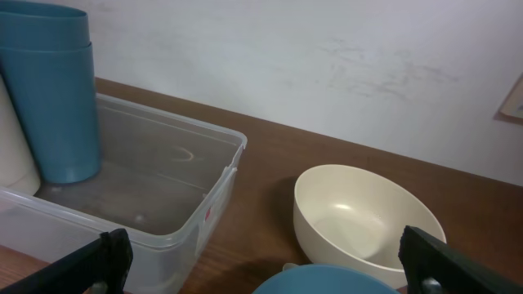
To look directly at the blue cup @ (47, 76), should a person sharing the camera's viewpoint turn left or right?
left
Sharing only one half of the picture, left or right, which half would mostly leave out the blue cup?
right
